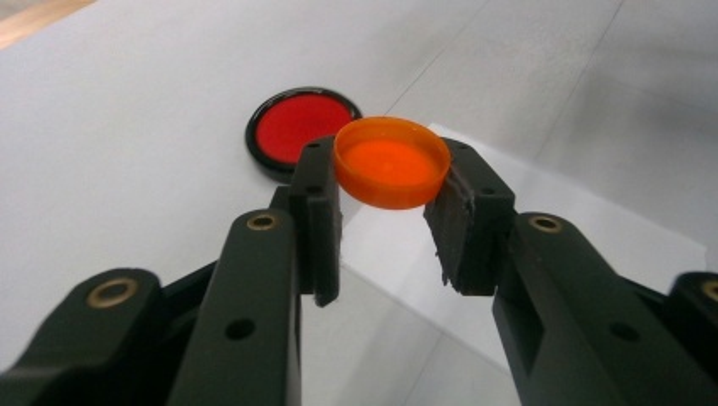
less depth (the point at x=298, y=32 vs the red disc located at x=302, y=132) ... the red disc located at x=302, y=132
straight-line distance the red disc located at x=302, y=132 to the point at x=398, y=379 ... 137 millimetres
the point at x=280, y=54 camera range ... 273 millimetres
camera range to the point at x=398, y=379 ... 148 millimetres
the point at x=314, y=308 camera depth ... 166 millimetres
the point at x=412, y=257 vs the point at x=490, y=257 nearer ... the point at x=490, y=257
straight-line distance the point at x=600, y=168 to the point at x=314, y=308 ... 173 millimetres
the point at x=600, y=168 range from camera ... 204 millimetres
